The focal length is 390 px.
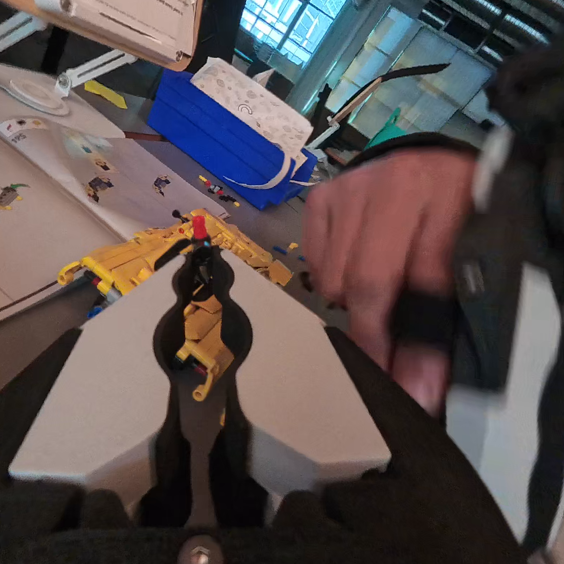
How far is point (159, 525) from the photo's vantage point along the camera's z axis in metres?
0.18

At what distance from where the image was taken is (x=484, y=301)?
0.407ft

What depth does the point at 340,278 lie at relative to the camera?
0.552 ft

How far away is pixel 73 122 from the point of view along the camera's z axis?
0.48 meters

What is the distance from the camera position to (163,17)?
466 mm

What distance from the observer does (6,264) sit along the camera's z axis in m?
0.23

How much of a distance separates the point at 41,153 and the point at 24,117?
5.5 cm

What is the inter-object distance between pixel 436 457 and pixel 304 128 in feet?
2.60

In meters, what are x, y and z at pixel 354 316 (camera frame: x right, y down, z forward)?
(0.026, 0.014, 0.160)

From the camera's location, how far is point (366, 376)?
86mm

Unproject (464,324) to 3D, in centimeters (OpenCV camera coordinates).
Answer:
(5.4, 1.3, 13.2)

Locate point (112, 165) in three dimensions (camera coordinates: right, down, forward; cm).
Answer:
(-20.7, -14.1, 44.4)

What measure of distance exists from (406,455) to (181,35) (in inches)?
23.18

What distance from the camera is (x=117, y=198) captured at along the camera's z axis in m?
0.37

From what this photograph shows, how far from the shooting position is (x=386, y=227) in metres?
0.16
